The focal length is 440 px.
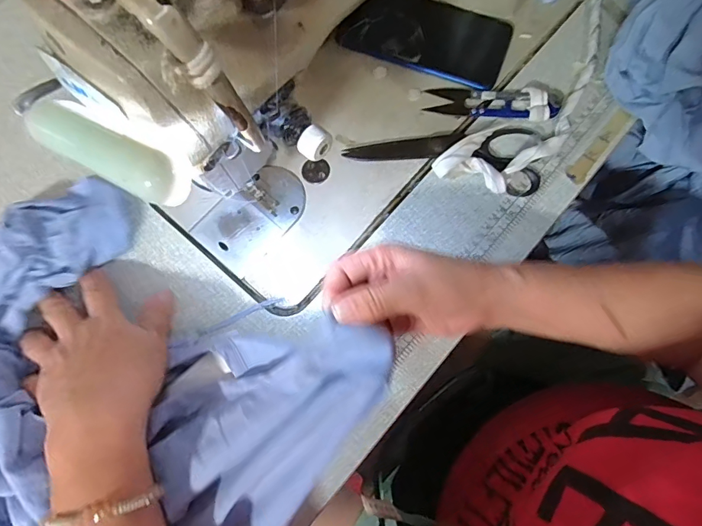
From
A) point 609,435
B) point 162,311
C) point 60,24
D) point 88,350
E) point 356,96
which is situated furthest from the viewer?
point 356,96

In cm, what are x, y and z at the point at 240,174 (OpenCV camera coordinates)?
(-9.4, -7.7, 39.5)

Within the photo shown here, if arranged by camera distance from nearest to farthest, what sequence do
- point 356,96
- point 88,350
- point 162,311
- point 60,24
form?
point 60,24
point 88,350
point 162,311
point 356,96

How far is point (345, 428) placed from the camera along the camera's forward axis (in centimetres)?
28.6

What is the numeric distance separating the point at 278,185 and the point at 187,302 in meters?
0.124

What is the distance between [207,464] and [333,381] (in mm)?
94

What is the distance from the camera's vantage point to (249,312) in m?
0.372

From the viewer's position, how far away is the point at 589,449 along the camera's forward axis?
0.869 feet

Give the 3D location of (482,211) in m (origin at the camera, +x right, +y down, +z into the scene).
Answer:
(0.114, -0.044, 0.370)

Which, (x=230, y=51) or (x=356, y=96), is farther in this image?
(x=356, y=96)

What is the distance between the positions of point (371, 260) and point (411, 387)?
11.7 centimetres

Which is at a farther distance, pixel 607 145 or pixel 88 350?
pixel 607 145

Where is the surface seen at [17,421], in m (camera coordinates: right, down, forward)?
(-0.213, 0.103, 0.311)

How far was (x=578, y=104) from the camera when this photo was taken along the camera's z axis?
37.7cm

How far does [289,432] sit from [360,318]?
3.59 inches

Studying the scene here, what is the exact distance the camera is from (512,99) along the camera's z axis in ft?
1.257

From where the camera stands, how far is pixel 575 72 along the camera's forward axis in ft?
1.271

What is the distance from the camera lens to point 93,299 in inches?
14.01

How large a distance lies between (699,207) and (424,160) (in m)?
0.296

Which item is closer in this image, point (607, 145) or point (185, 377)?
point (185, 377)

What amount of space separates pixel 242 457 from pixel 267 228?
0.601ft

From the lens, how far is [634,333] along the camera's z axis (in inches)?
11.53

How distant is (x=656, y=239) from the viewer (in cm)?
45.4
